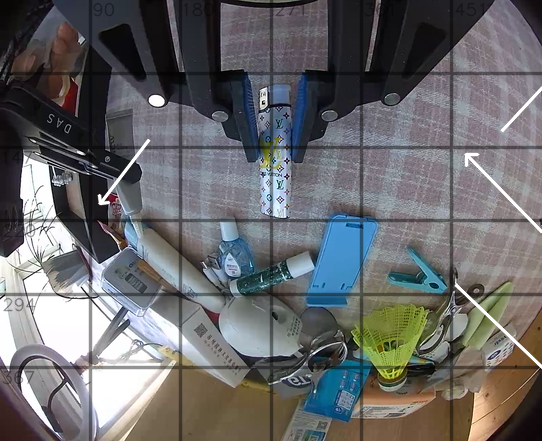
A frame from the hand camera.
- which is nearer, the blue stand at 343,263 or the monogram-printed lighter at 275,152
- the monogram-printed lighter
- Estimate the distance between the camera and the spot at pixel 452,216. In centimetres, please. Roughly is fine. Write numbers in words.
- eleven centimetres
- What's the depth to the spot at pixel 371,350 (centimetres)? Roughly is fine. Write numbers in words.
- eleven centimetres
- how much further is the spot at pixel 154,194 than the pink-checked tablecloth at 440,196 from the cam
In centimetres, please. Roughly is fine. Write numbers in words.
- eight centimetres
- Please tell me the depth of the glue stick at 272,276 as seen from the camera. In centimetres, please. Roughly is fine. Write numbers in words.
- fourteen centimetres
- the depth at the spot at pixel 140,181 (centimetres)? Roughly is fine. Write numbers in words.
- nineteen centimetres
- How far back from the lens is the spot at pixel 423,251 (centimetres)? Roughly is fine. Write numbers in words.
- twelve centimetres
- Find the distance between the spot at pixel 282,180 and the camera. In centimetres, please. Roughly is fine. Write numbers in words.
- twelve centimetres
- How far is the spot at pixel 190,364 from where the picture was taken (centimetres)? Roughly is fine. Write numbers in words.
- twenty-three centimetres
